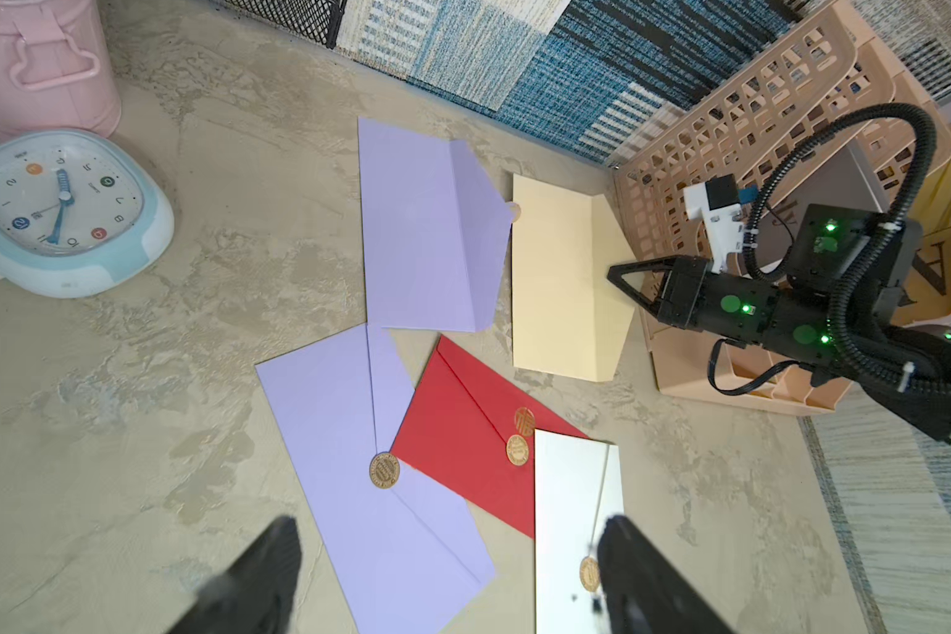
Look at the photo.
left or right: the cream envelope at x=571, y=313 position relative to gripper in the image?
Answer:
Right
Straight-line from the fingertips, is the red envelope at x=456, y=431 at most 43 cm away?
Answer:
Yes
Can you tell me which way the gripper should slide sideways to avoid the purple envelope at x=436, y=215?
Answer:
Right
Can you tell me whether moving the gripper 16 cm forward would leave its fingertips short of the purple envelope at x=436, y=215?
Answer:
Yes
